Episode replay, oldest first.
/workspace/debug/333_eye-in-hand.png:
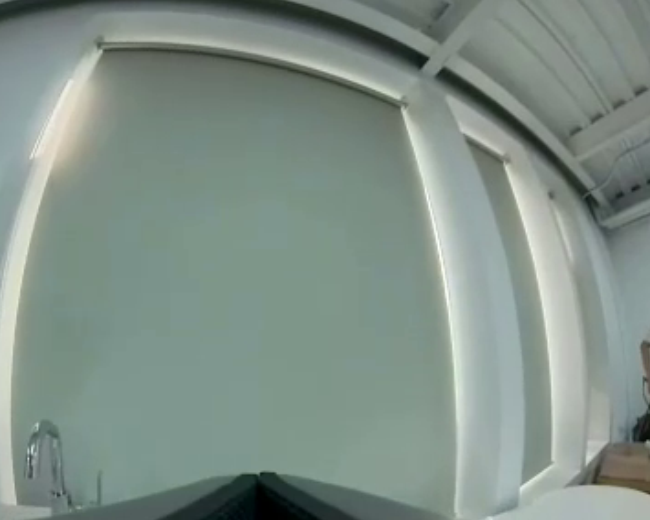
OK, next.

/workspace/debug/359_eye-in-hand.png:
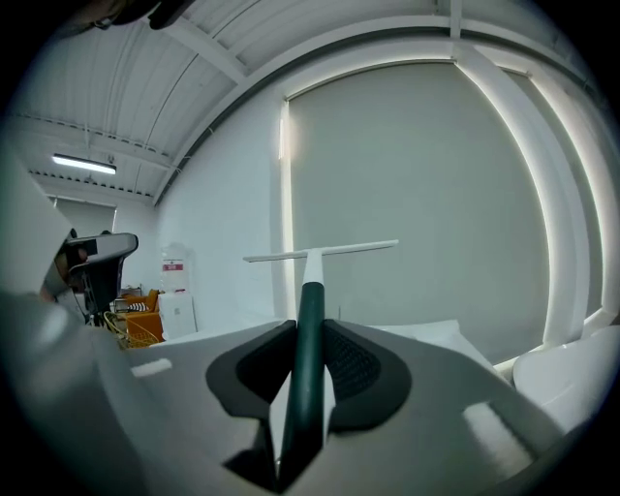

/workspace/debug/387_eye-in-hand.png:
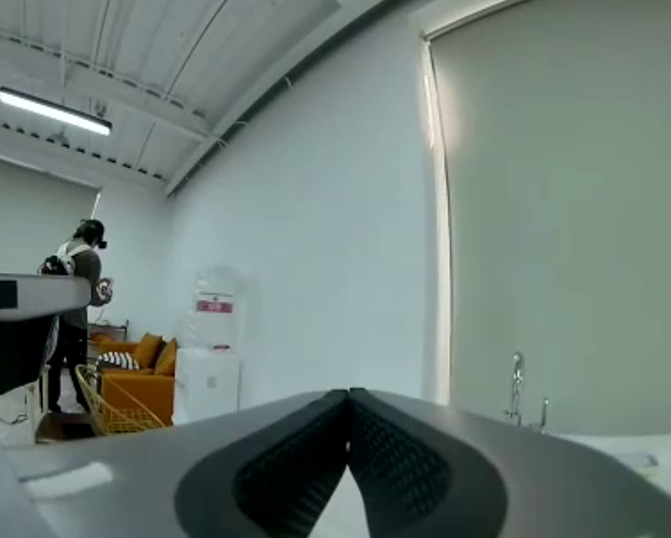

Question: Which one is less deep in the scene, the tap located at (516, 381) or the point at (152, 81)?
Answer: the tap located at (516, 381)

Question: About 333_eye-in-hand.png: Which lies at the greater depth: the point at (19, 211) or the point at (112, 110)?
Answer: the point at (112, 110)

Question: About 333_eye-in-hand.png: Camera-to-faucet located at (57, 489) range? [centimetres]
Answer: 23 cm

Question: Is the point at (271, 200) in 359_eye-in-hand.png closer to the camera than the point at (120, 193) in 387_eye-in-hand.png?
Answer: yes

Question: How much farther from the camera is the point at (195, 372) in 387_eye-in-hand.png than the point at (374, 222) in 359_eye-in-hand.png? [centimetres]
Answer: 59 cm

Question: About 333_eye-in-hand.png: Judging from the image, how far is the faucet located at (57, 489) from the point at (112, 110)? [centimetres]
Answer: 120 cm

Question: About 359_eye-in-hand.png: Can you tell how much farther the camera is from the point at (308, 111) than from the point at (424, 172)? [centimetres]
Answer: 33 cm

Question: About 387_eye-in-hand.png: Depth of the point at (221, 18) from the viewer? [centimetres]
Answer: 135 cm

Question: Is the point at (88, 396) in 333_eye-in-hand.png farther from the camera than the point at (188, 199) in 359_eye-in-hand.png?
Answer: no

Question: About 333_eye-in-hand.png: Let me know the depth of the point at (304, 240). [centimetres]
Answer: 96 cm

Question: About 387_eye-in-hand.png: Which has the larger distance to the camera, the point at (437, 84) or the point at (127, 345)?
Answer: the point at (127, 345)

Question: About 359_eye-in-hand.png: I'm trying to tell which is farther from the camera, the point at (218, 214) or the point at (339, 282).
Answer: the point at (218, 214)

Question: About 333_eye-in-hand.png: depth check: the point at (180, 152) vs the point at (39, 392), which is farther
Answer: the point at (180, 152)

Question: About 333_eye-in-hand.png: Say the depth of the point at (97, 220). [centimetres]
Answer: 67 cm

